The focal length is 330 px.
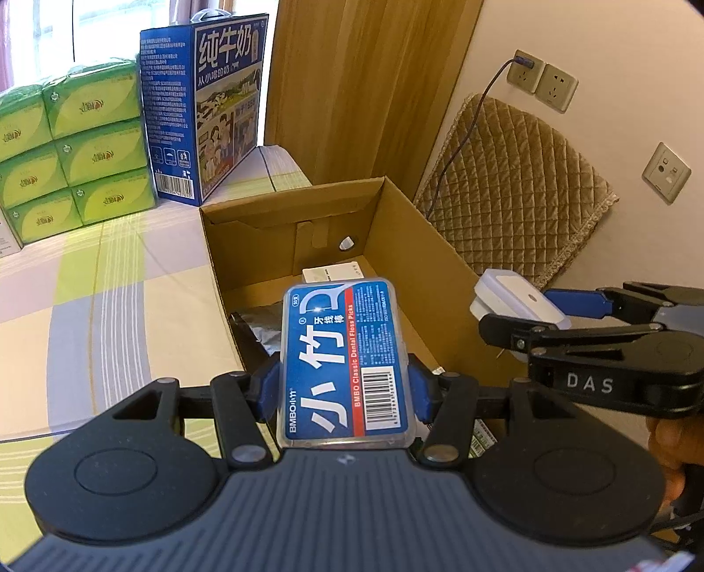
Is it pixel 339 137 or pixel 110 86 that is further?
pixel 339 137

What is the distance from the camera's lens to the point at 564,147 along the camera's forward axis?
50.3 cm

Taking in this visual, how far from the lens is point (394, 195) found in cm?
35.4

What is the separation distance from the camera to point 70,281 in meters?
0.325

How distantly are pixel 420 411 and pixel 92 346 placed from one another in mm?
366

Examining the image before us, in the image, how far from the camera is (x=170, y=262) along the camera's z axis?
384mm

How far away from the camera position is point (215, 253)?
1.054ft

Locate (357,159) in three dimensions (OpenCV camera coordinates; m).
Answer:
(0.020, -0.299, 0.761)

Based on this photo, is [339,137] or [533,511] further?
[339,137]

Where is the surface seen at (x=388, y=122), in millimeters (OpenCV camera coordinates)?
(95, -383, 718)

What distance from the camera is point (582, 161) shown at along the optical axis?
1.581 feet

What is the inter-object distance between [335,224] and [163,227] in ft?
0.848

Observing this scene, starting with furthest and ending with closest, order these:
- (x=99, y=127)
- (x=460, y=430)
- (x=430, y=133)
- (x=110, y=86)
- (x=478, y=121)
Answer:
(x=430, y=133) > (x=478, y=121) > (x=99, y=127) > (x=110, y=86) > (x=460, y=430)

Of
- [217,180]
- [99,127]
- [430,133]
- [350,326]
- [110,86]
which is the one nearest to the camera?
[350,326]

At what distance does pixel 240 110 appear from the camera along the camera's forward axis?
47.1 cm

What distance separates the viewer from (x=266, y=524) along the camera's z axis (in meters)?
0.041

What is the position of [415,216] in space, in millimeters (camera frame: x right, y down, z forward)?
(70, -70, 336)

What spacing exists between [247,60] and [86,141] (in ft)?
0.909

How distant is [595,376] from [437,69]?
31.34 inches

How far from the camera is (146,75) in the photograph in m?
0.301

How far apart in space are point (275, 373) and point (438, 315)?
0.259m

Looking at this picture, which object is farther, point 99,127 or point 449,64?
point 449,64

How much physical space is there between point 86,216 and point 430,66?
0.768m
